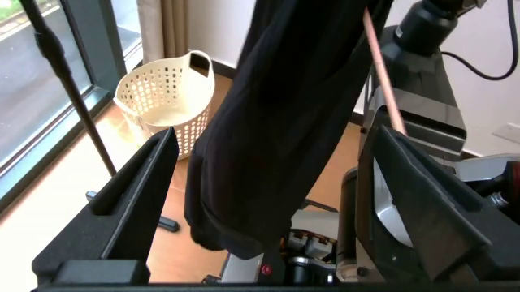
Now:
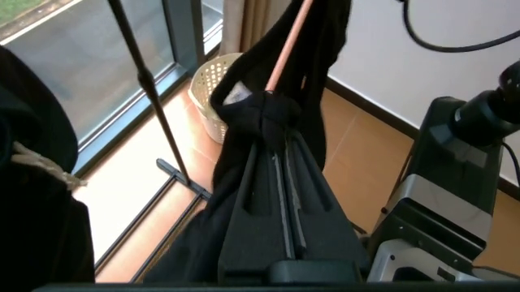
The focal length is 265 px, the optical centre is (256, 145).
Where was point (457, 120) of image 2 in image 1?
[400, 36]
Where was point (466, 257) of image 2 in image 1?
[453, 150]
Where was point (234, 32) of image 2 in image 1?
[155, 39]
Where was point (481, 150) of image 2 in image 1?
[428, 59]
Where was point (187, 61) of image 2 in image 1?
[107, 82]
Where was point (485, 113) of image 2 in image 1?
[423, 16]
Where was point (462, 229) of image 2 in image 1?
[441, 124]
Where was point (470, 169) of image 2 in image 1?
[425, 76]
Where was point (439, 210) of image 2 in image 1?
[416, 111]
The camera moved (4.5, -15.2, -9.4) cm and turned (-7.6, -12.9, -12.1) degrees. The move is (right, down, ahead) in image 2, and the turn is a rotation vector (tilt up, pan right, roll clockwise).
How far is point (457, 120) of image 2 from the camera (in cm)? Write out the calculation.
Same point in image 1: (400, 36)
Lens distortion: small
Without the rotation = (400, 36) rotated by (7.6, 12.9, 12.1) degrees = (535, 16)
Shift in y = 16 - 120 = -104 px
Pixels from centre = 16 - 145 = -129 px
Depth = (focal length × move down - pixels from centre × move ahead) / shift = (265 × (-15.2) - (-129) × (-9.4)) / (-104) = (-4028 - 1212.6) / (-104) = -5240.6 / (-104) = 50.4 cm
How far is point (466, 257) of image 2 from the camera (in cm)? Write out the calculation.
Same point in image 1: (453, 150)
Lens distortion: small
Without the rotation = (453, 150) rotated by (7.6, 12.9, 12.1) degrees = (561, 170)
Shift in x = 561 - 466 = 95 px
Pixels from centre = 561 - 256 = 305 px
Depth = (focal length × move right - pixels from centre × move ahead) / shift = (265 × 4.5 - 305 × (-9.4)) / 95 = (1192.5 - (-2867)) / 95 = 4059.5 / 95 = 42.7 cm
